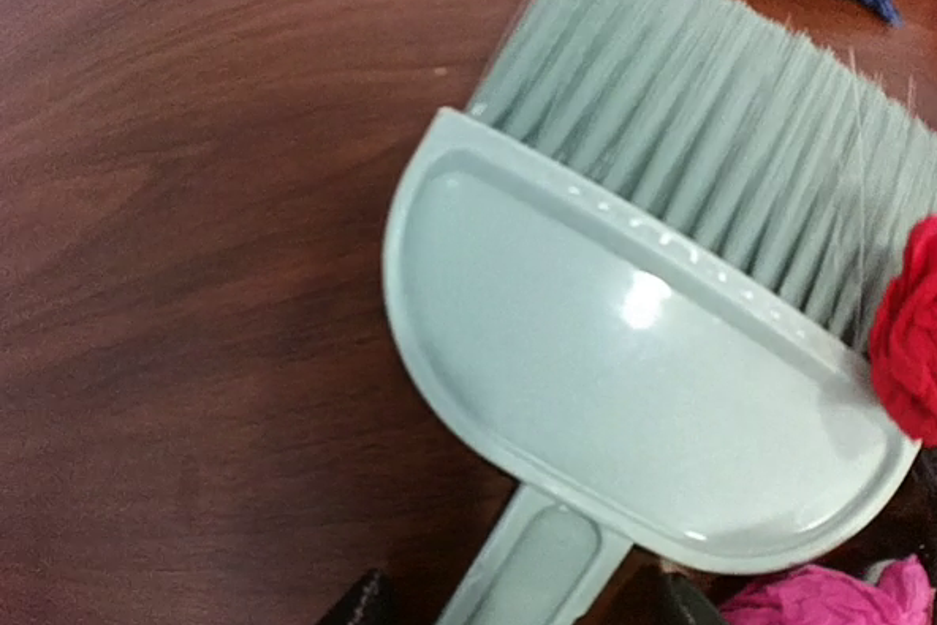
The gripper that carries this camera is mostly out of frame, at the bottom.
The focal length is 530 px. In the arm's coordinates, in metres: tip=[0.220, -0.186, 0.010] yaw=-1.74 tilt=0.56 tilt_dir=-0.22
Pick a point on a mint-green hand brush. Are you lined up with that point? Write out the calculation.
Mint-green hand brush: at (627, 288)
Where the gripper would land: (525, 601)
Gap right in the picture ≈ 0.018 m
Gap up in the picture ≈ 0.060 m
Picture right, in the arm's axes = (cos(yaw), sin(yaw)) = (cos(-1.74), sin(-1.74)) = (-0.168, -0.986)
Picture up, in the arm's axes = (-sin(yaw), cos(yaw)) = (0.986, -0.168)
Move = gap right × picture right + gap up × picture up = 0.018 × (-0.168, -0.986) + 0.060 × (0.986, -0.168) = (0.056, -0.028) m
Goal = tip + move = (0.220, -0.186) + (0.056, -0.028) = (0.276, -0.214) m
Distance to move = √(0.056² + (-0.028)²) = 0.063 m
Lined up (within 0.02 m)? 0.063 ≥ 0.02, so no
